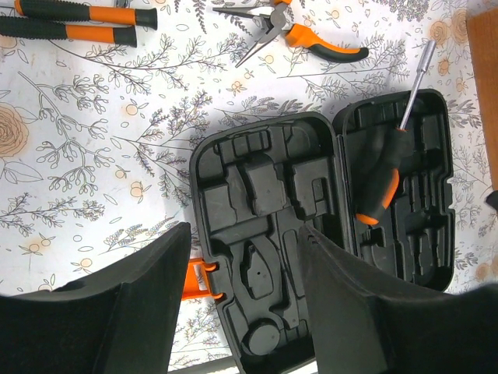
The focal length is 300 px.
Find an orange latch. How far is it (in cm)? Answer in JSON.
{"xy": [192, 291], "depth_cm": 28.7}
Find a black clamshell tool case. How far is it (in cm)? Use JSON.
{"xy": [270, 177], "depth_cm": 27.4}
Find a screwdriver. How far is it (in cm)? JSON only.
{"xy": [376, 196], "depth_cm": 31.9}
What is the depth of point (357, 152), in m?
0.316
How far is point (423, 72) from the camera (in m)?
0.318
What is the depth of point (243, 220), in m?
0.280
